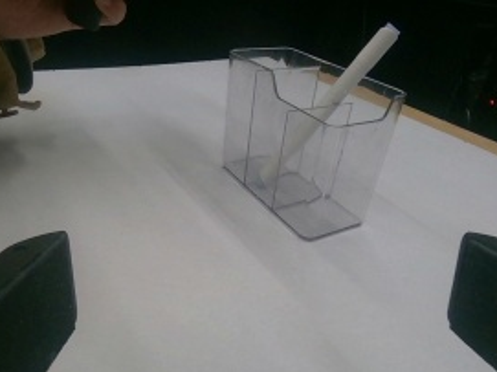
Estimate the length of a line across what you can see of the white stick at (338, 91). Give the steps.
True size ≈ 13.1 cm
Edges: (263, 180), (393, 28)
Size in the image = √((393 − 263)² + (180 − 28)²) = 200 px
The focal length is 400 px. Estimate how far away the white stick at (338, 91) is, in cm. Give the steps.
Distance = focal length × true size ÷ size in the image = 400 × 13.1 ÷ 200 = 26.2 cm
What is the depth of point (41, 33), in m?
0.308
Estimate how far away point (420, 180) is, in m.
0.373
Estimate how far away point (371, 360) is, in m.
0.202
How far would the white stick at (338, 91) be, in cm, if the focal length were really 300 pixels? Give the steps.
Distance = focal length × true size ÷ size in the image = 300 × 13.1 ÷ 200 = 19.6 cm
